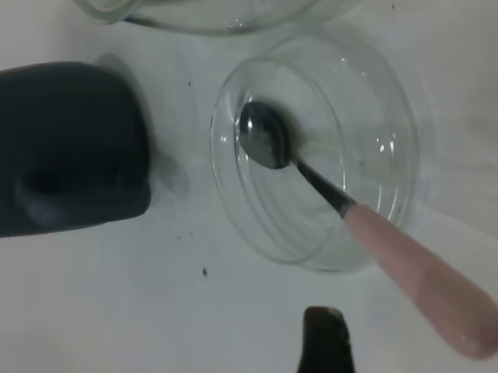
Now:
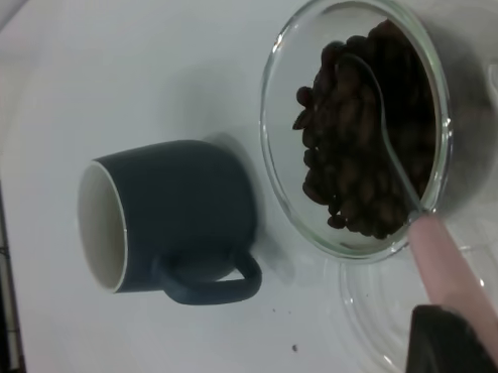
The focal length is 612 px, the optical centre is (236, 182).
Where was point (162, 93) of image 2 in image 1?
[47, 39]
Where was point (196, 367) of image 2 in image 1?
[126, 337]
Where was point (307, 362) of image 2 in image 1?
[219, 283]
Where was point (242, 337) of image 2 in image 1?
[159, 282]
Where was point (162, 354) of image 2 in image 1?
[97, 336]
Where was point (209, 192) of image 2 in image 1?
[79, 107]
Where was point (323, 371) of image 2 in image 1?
[234, 287]
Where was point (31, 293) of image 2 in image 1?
out of view
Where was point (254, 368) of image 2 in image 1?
[175, 314]
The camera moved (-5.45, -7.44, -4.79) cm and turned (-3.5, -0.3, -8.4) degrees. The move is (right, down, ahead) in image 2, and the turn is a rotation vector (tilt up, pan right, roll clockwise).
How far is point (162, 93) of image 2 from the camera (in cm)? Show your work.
Same point in image 1: (47, 39)
Lens distortion: small
With the camera's turn undone = (47, 39) rotated by (3.5, 0.3, 8.4) degrees = (73, -27)
Parallax in y = -27 - 93 = -120 px
Pixels from centre = -27 - 182 = -209 px
Depth = (focal length * move down - pixels from centre * move ahead) / parallax = (612 * (-7.44) - (-209) * (-4.79)) / (-120) = (-4553.28 - 1001.11) / (-120) = -5554.39 / (-120) = 46.3 cm
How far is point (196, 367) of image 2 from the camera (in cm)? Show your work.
Same point in image 1: (126, 337)
Lens distortion: small
With the camera's turn undone = (126, 337) rotated by (3.5, 0.3, 8.4) degrees = (112, 281)
Parallax in y = 281 - 367 = -86 px
Pixels from centre = 281 - 182 = 99 px
Depth = (focal length * move down - pixels from centre * move ahead) / parallax = (612 * (-7.44) - 99 * (-4.79)) / (-86) = (-4553.28 - (-474.21)) / (-86) = -4079.07 / (-86) = 47.4 cm
